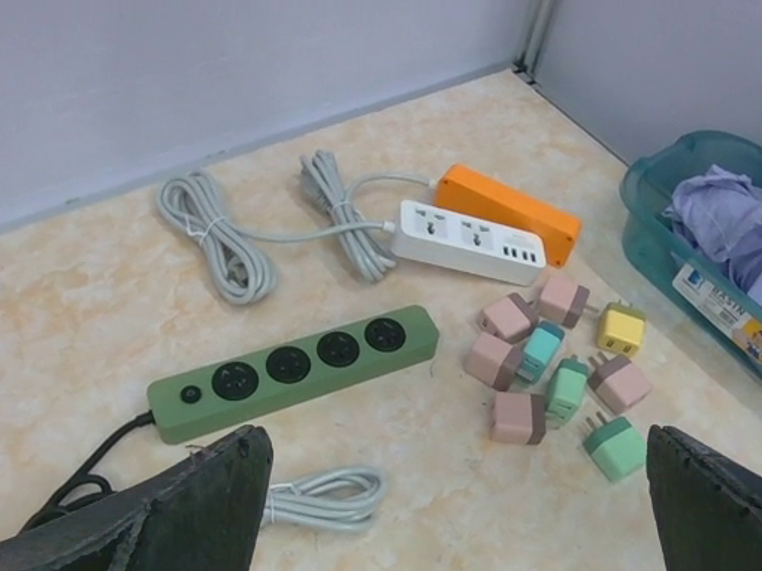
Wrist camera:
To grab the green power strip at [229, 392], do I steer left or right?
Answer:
left
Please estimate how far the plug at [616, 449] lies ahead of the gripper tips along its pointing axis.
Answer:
22.2 cm
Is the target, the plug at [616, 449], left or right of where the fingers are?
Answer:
right
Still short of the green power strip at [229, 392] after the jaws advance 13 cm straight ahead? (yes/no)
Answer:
yes
